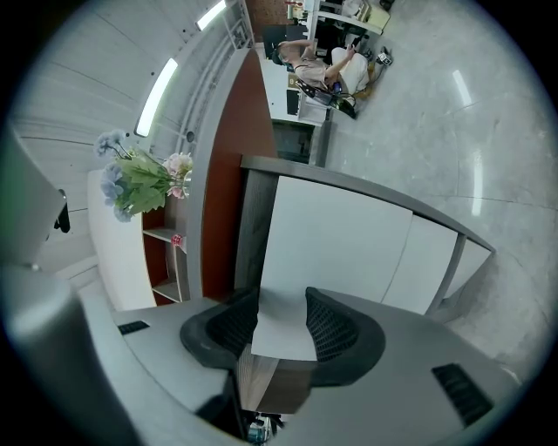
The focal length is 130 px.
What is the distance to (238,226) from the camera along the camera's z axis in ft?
0.325

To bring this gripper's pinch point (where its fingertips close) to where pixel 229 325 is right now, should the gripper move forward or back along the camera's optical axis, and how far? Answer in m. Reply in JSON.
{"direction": "back", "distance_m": 0.046}

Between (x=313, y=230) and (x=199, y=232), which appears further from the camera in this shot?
(x=313, y=230)

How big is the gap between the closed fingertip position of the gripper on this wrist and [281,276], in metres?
0.015

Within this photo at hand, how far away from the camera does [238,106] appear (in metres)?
0.072

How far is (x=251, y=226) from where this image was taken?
98 millimetres

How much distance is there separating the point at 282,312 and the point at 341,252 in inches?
2.86

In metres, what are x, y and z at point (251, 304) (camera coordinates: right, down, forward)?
(-0.023, 0.064, 0.092)

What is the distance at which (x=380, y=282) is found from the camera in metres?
0.093

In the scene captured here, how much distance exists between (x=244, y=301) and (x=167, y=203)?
62.6 centimetres

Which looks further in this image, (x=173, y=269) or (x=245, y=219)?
(x=173, y=269)

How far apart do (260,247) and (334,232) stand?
5.8 centimetres

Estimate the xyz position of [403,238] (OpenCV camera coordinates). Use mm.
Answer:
(93, 12, 79)

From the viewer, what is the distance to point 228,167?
7.2 cm

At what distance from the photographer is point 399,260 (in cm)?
8.0

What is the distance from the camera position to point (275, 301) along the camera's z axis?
101 mm

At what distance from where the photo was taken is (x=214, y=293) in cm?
9.3

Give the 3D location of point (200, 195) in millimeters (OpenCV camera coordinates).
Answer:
(-44, -15, 64)

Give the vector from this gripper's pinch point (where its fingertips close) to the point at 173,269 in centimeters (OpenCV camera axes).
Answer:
(-54.7, 18.9, 43.5)

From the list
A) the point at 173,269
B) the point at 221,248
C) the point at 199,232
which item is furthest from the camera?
the point at 173,269

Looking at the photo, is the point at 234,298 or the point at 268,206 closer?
the point at 234,298

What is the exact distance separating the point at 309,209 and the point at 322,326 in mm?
85

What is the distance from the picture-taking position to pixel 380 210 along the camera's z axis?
0.079 meters

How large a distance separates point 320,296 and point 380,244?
5.8 centimetres

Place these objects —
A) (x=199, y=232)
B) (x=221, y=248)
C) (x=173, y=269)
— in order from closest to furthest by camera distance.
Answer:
1. (x=199, y=232)
2. (x=221, y=248)
3. (x=173, y=269)

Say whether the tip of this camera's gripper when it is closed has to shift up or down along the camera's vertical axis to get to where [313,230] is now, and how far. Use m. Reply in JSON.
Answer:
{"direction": "up", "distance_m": 0.047}

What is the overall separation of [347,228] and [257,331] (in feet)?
0.405
